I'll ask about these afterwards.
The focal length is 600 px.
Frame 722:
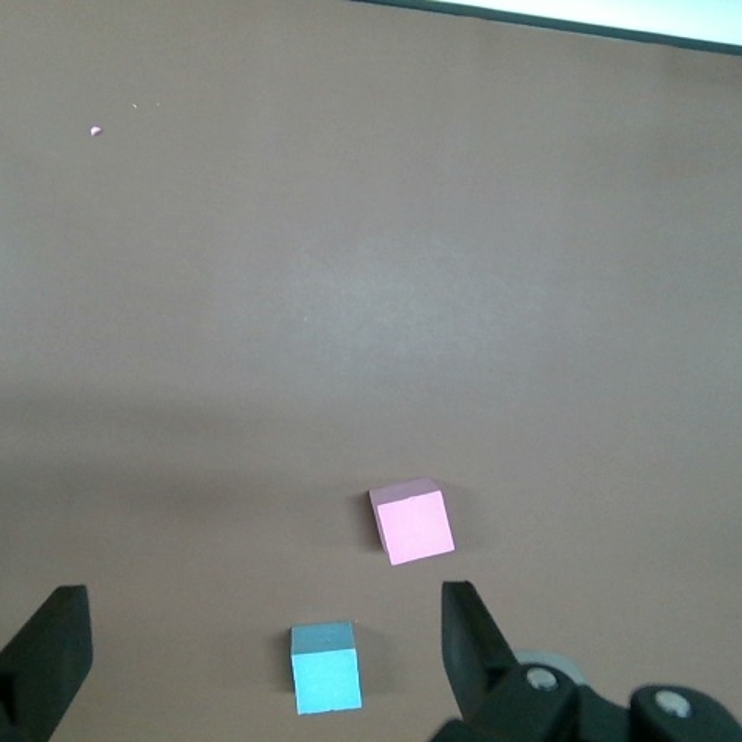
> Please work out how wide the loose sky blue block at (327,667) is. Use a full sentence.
To grasp the loose sky blue block at (327,667), the gripper must open about 6.1 centimetres.
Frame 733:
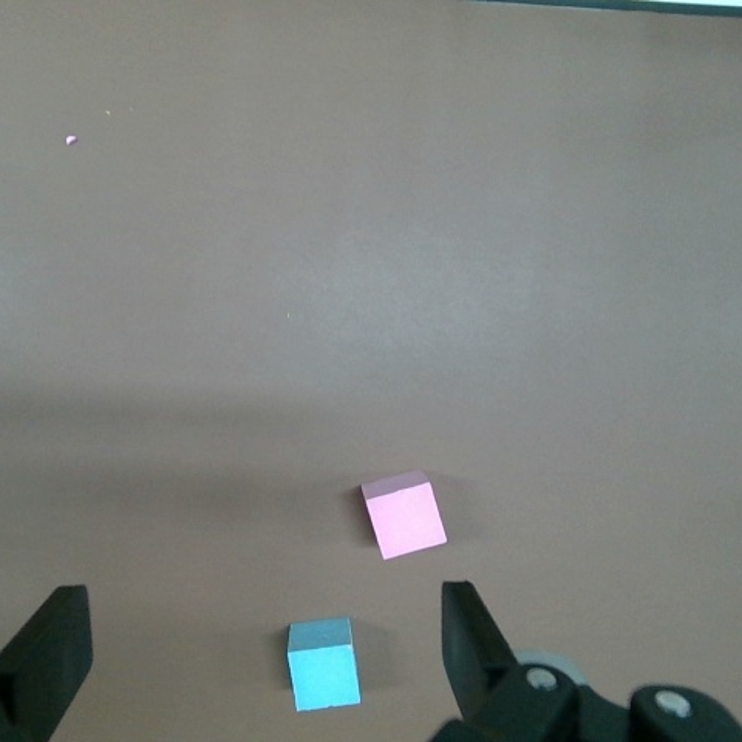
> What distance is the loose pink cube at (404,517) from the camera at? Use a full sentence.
The camera depth at the loose pink cube at (404,517) is 55.0 centimetres.
